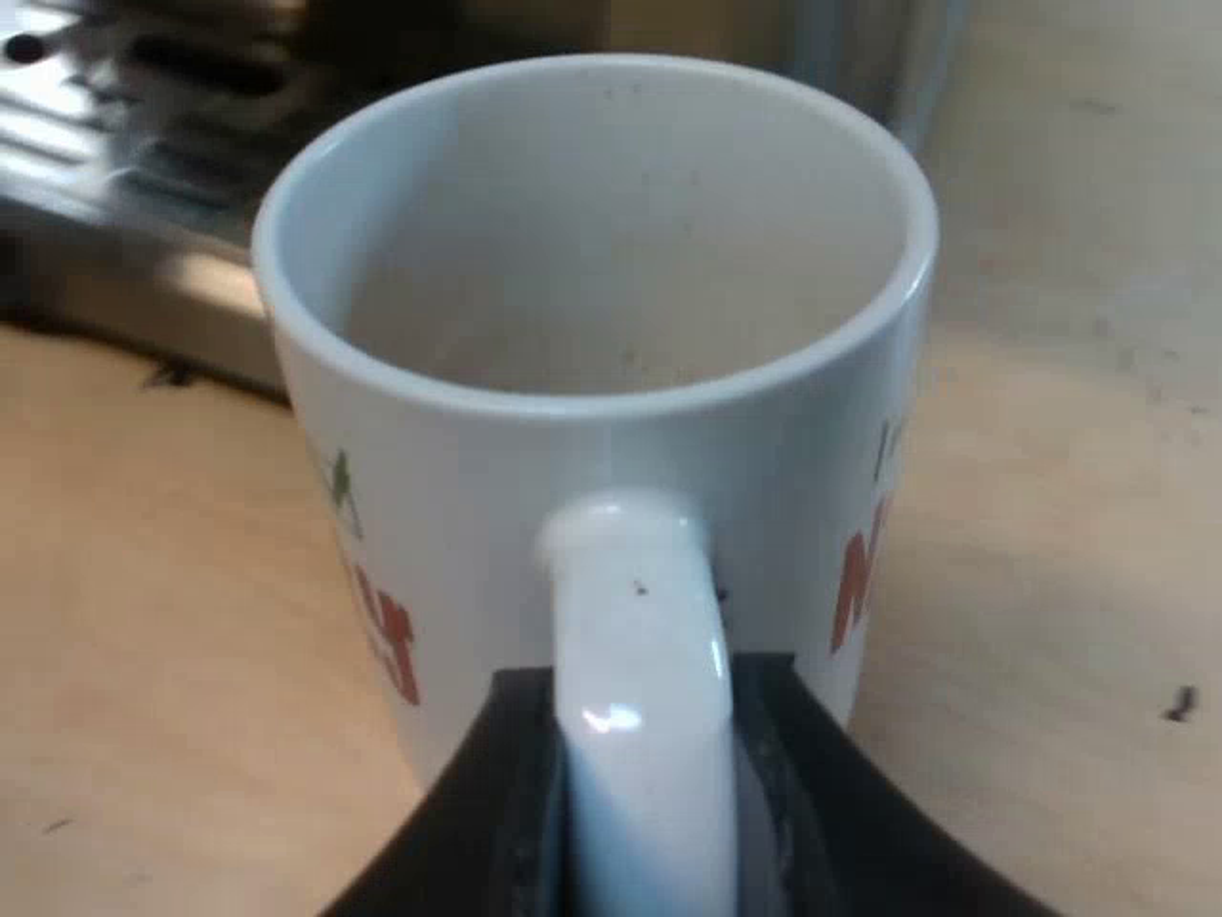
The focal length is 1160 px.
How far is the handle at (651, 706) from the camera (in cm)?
10.0
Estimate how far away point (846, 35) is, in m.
0.33
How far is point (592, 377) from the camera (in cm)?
19.5
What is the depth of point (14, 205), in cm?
34.3
